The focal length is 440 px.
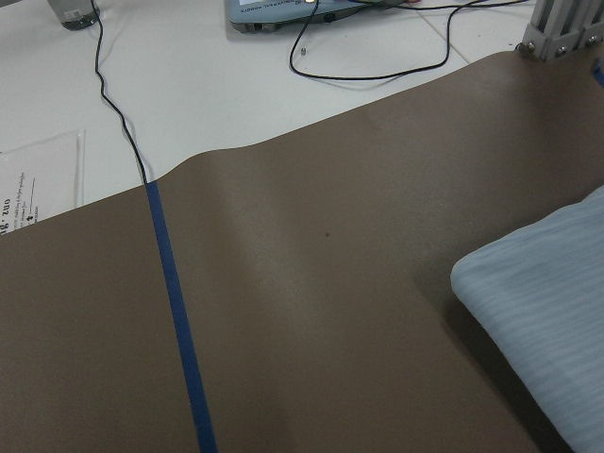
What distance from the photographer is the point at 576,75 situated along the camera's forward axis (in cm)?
38.7

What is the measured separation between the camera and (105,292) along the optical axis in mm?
327

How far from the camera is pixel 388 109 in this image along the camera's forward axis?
1.297ft

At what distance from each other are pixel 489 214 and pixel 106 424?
296 millimetres

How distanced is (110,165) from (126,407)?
35.9 centimetres

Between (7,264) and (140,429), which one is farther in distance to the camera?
(7,264)

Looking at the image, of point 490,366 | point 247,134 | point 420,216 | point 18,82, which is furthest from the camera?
point 18,82

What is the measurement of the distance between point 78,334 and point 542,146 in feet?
1.25

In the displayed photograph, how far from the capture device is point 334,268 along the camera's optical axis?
12.36 inches

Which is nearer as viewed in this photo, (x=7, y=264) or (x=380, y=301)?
(x=380, y=301)

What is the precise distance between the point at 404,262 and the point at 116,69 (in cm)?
56.9

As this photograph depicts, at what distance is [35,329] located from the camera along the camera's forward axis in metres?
0.32

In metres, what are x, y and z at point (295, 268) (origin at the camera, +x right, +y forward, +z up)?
(-0.005, 0.318, -0.029)

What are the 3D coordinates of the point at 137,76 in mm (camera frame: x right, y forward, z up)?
(-244, 649, 225)

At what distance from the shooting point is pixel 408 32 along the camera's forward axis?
2.057 feet

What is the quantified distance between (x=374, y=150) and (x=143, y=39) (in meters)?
0.52

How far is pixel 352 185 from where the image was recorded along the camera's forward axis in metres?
0.35

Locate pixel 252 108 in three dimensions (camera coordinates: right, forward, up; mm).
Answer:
(-66, 578, 159)

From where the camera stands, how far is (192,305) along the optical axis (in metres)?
0.31

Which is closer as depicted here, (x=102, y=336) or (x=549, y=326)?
(x=549, y=326)

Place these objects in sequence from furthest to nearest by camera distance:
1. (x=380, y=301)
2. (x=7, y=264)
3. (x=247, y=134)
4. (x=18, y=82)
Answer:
(x=18, y=82) → (x=247, y=134) → (x=7, y=264) → (x=380, y=301)

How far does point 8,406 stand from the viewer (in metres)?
0.29

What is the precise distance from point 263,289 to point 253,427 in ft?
0.30
